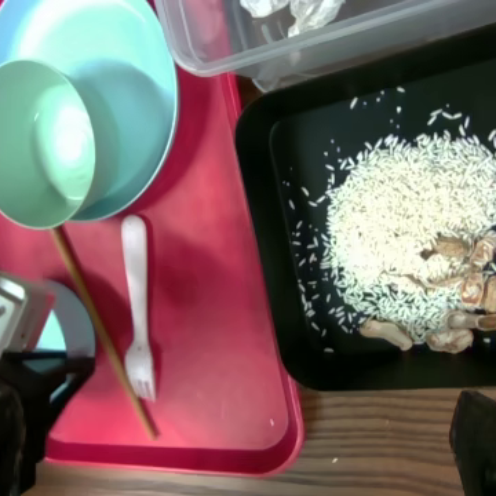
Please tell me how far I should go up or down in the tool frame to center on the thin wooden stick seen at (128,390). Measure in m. Down 0.203 m.
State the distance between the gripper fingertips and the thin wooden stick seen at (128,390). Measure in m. 0.319 m.
